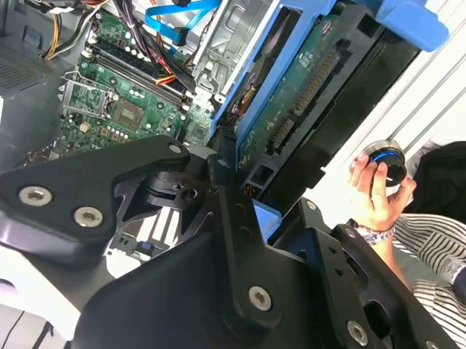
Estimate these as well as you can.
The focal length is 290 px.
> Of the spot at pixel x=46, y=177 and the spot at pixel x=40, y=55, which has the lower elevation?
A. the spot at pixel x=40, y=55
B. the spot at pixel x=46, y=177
A
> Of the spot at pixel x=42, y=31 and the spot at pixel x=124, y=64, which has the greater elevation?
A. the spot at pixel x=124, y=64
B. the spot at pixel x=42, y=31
A
